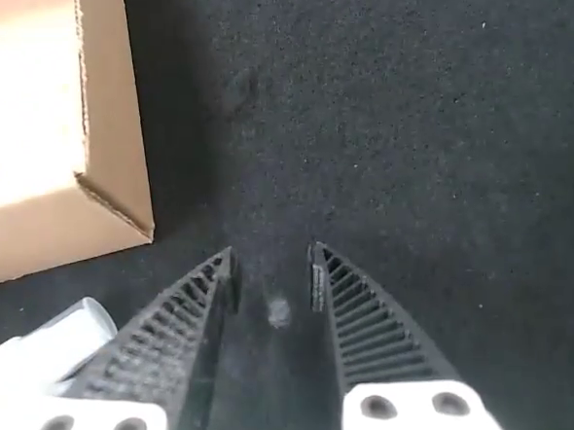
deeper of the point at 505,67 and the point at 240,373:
The point at 505,67.
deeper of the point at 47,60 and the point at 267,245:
The point at 47,60.
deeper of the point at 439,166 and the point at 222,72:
The point at 222,72.
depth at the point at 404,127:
6.2 in.
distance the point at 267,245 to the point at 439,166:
2.6 in.
